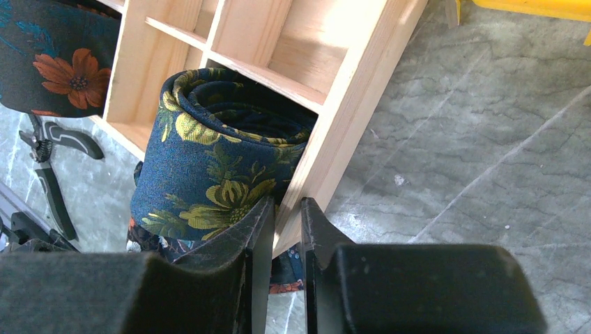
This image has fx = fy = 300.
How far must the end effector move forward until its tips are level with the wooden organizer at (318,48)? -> ~3.6 inches
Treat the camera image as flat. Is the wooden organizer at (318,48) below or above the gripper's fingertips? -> above
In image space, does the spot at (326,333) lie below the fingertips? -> yes
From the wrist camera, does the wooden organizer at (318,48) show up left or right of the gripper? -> right
